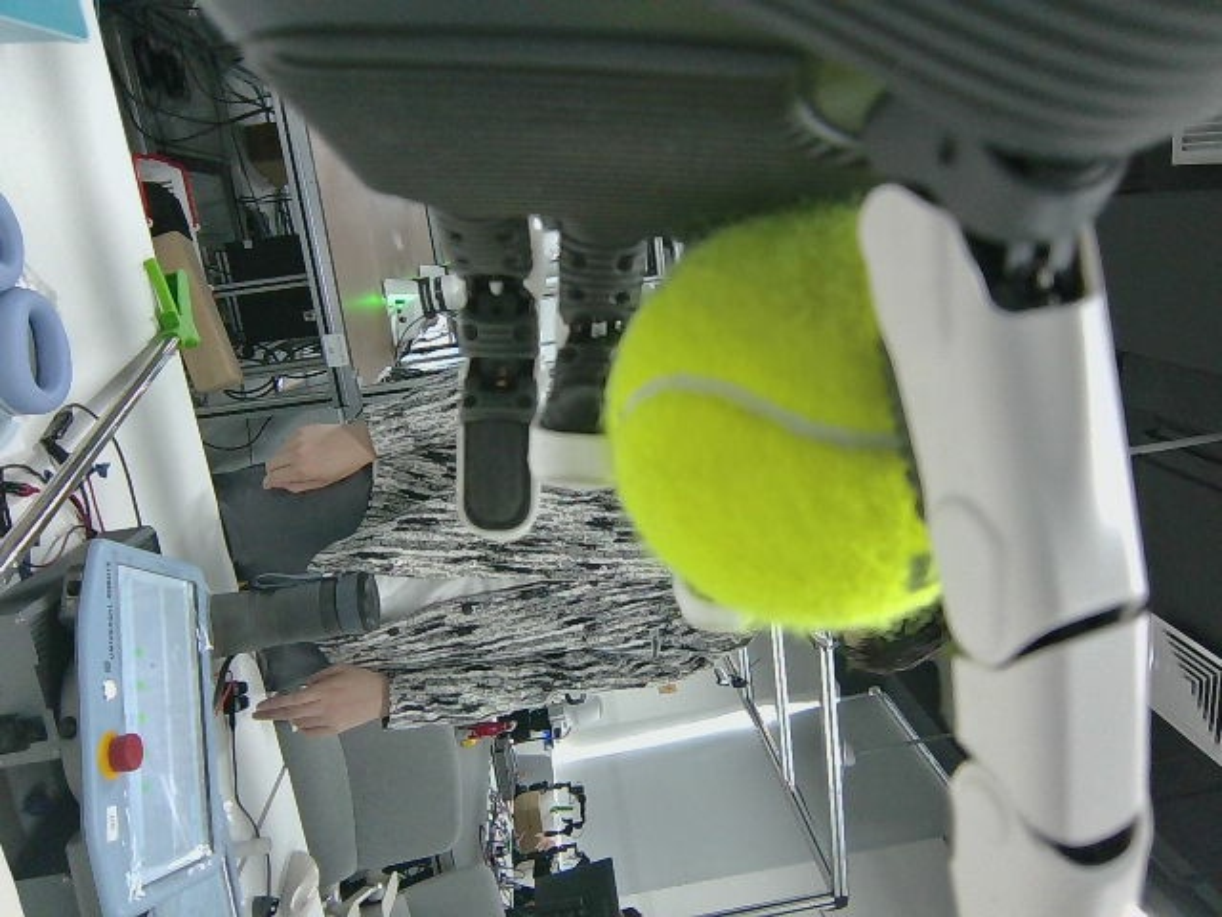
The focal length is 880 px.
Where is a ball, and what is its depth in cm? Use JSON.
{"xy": [774, 423], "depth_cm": 9.8}
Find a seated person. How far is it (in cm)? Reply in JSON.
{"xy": [384, 575], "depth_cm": 103.5}
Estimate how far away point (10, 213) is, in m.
0.729
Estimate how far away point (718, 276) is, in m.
0.099
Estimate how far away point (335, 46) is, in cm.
7.9
